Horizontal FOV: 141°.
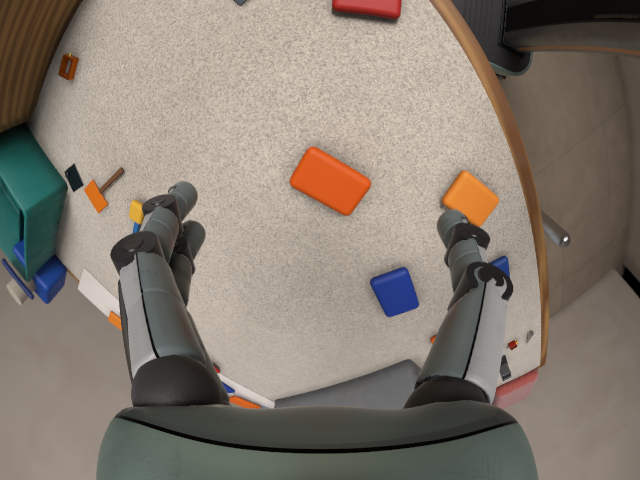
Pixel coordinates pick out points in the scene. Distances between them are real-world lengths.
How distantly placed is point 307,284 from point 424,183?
31.4cm

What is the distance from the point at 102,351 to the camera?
125.6 centimetres

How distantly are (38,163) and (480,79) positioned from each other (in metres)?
0.981

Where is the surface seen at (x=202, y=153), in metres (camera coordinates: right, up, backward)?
(-0.204, 0.150, -0.402)

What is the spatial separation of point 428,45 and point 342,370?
85.4 cm

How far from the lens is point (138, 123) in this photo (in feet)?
1.200

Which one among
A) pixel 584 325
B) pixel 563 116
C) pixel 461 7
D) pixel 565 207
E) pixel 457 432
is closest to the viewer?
pixel 457 432

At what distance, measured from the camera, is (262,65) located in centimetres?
32.3

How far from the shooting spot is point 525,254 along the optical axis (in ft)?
1.599

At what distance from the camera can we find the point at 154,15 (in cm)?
25.6

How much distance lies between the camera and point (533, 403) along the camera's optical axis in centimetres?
137.6

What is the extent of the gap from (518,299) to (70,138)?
1222 millimetres

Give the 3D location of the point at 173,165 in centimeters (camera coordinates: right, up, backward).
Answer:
(-27.1, 13.8, -41.3)

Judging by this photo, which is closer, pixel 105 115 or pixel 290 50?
pixel 290 50

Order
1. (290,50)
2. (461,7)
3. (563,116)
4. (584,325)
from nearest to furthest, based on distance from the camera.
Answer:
1. (290,50)
2. (461,7)
3. (563,116)
4. (584,325)

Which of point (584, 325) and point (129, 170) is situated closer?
point (129, 170)

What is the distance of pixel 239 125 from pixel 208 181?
120 millimetres

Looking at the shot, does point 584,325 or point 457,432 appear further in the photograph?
point 584,325

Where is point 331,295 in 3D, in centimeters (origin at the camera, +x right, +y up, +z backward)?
(2.6, -12.3, -56.8)

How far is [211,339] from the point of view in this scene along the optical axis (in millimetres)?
701

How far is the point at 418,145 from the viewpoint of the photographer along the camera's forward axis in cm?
38.2

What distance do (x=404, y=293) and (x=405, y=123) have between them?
1.118 feet

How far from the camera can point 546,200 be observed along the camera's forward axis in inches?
45.43
